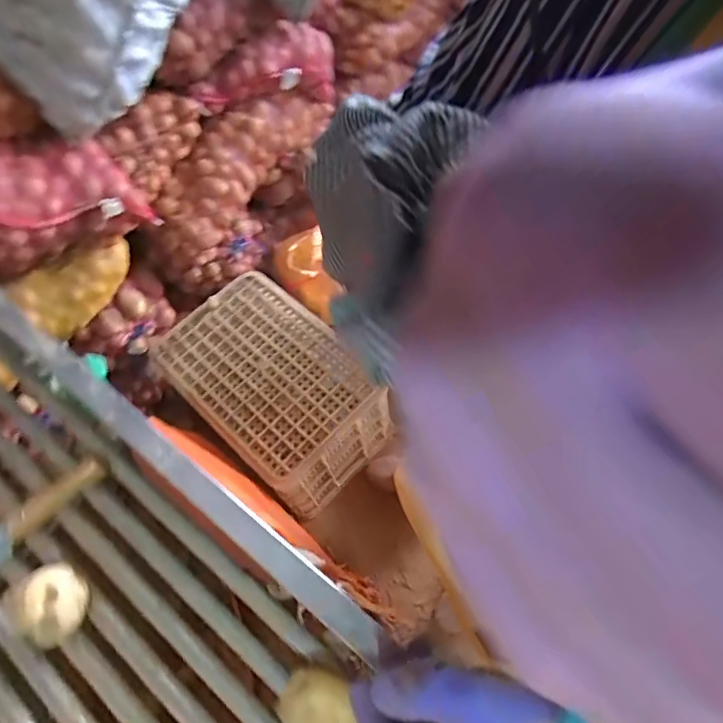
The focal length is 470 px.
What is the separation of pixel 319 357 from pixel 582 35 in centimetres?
103.2

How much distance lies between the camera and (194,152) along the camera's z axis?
130.0 centimetres

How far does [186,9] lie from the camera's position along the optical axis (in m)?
1.026

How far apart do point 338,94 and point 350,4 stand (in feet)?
0.800

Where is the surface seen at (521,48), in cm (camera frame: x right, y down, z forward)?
(6.5, -12.7, 19.2)

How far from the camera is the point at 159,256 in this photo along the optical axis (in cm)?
142.2

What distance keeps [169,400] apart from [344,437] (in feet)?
2.278

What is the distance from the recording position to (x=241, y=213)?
1.481 metres

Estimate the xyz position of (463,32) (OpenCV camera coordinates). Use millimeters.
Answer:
(45, -145, 210)

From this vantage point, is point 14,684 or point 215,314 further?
point 215,314

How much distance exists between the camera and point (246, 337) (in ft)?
4.073

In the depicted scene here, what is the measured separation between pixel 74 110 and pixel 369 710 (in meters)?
1.137

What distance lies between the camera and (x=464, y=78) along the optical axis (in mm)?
211

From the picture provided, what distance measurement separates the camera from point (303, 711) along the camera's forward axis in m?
0.347

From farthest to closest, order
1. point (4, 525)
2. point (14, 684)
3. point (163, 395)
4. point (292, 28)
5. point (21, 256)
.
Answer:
1. point (163, 395)
2. point (292, 28)
3. point (21, 256)
4. point (4, 525)
5. point (14, 684)

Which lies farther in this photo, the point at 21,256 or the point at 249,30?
the point at 249,30

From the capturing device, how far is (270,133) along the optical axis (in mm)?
1388

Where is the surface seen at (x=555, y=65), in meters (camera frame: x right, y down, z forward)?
(0.077, -0.118, 0.189)

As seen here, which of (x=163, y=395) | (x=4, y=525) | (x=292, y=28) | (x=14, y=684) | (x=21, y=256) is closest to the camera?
(x=14, y=684)

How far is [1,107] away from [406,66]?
4.198 feet

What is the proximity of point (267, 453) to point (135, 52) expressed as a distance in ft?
2.840

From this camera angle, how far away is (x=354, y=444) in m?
1.229

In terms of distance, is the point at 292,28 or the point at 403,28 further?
the point at 403,28
